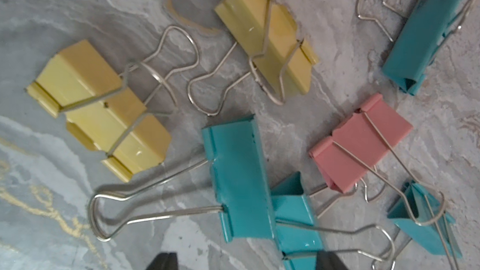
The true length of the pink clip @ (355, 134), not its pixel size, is 2.1 in.
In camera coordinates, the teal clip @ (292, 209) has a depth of 5.6 in.
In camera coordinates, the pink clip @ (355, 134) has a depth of 6.1 in.
